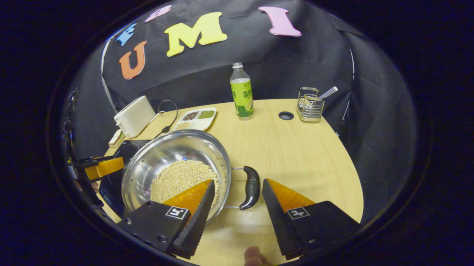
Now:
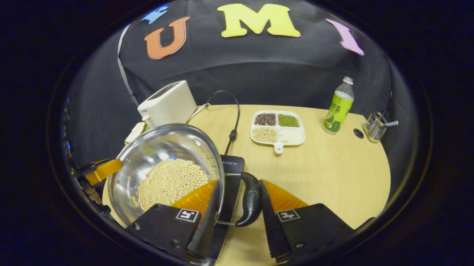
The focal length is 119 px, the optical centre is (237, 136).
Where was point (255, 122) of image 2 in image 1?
[182, 119]
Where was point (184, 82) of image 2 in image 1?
[144, 96]
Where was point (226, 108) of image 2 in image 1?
[173, 113]
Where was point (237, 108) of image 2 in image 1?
[177, 111]
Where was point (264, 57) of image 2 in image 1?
[198, 67]
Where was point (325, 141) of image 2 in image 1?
[233, 126]
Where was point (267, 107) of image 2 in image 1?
[199, 107]
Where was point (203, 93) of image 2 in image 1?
[162, 103]
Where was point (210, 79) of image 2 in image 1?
[165, 91]
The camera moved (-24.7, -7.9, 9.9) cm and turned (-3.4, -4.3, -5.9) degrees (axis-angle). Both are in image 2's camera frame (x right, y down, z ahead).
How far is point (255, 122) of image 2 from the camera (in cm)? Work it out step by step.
Same point in image 1: (182, 119)
Lens distortion: too large to triangulate
Depth ≈ 37.7 cm
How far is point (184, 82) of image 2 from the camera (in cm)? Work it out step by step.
Same point in image 1: (144, 96)
Lens distortion: too large to triangulate
Depth ≈ 40.1 cm
